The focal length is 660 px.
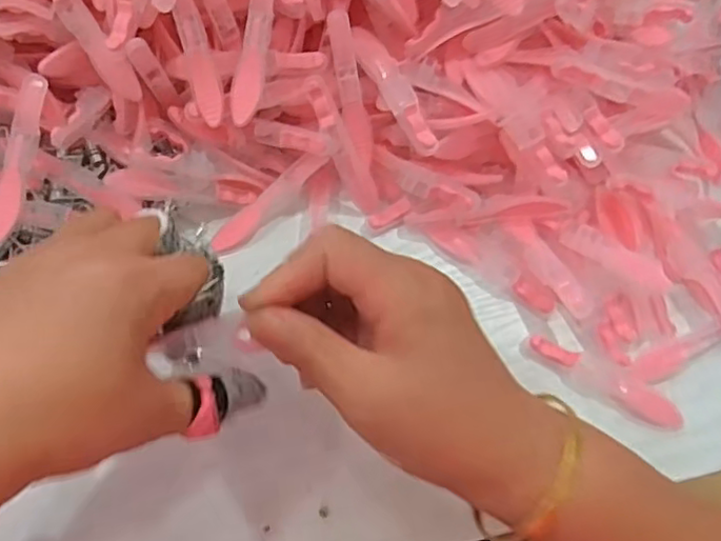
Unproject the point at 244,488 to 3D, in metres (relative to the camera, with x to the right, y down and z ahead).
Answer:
(-0.054, 0.099, 0.294)

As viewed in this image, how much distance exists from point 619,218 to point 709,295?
0.056m

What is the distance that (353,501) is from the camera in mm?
304

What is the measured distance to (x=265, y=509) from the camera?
29.4cm

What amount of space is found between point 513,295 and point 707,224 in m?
0.114

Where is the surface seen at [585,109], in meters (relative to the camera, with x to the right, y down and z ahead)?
(0.112, -0.082, 0.358)

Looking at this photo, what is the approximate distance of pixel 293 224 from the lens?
35.5 cm

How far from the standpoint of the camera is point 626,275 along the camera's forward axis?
0.356 meters

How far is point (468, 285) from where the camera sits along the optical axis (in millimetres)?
355

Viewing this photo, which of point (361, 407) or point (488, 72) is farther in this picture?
point (488, 72)

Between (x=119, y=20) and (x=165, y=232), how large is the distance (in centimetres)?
11.5

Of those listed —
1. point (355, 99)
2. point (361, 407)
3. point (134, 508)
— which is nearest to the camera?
point (361, 407)

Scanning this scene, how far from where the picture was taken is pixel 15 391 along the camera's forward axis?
0.616 feet

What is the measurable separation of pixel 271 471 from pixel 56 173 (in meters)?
0.181

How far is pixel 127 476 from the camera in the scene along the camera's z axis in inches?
11.31

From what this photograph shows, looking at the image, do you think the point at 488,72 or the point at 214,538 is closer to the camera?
the point at 214,538

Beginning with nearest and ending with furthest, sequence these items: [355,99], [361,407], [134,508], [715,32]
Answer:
1. [361,407]
2. [134,508]
3. [355,99]
4. [715,32]

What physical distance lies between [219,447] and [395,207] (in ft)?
0.504

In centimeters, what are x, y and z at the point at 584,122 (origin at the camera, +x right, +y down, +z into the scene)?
(11.1, -7.5, 35.7)

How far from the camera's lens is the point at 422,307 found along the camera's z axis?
23.6 centimetres

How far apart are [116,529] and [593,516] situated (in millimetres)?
193

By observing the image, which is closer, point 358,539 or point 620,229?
point 358,539

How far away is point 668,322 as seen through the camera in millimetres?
355
